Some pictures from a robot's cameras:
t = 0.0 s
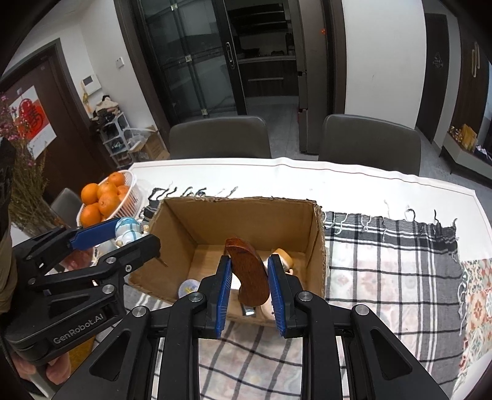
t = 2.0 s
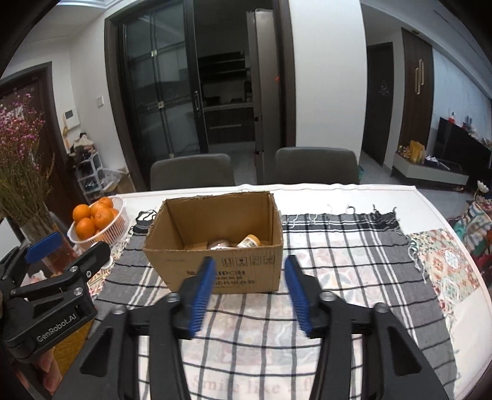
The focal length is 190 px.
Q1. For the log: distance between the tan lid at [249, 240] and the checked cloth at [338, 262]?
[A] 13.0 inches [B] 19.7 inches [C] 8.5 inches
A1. C

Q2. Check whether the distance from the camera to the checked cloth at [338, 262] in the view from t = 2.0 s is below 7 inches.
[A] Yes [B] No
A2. B

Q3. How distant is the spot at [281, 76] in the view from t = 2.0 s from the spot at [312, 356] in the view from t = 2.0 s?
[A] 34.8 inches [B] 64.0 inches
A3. B

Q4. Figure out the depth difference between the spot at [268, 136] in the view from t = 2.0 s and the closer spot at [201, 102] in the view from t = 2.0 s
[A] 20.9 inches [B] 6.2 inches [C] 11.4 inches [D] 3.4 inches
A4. C

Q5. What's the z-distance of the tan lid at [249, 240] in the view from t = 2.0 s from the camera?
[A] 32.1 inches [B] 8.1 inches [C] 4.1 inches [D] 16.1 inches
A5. D

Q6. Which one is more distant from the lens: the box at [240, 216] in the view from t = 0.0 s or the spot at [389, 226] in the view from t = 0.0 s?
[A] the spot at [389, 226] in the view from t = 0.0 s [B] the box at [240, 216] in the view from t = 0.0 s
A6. A

